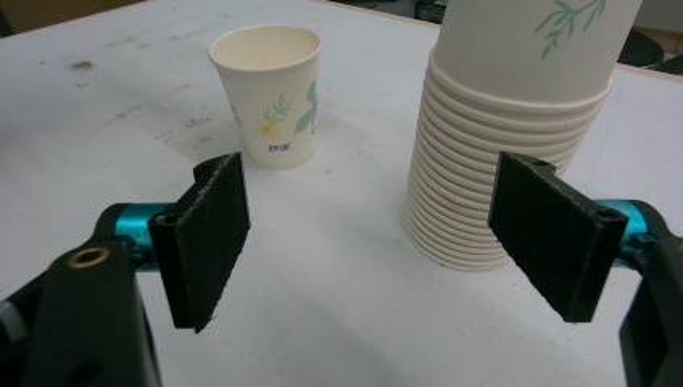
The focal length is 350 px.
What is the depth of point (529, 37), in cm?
11.1
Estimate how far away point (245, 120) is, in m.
0.227
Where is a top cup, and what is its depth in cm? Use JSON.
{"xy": [525, 50], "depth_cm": 11.4}
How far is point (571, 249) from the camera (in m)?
0.077
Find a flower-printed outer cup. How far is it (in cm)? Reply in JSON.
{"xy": [264, 55], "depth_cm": 25.1}
